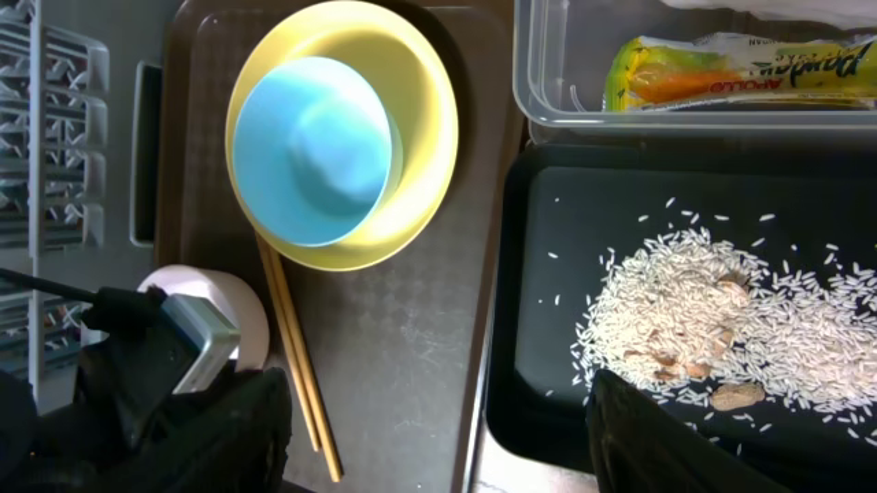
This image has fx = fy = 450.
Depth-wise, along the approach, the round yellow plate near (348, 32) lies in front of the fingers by 10.6 inches.
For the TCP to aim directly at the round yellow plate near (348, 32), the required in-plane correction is 2.4 inches left and 3.1 inches up.
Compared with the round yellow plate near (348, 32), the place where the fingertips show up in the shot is lower.
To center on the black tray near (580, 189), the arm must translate right.
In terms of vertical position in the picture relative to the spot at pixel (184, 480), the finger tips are further up.
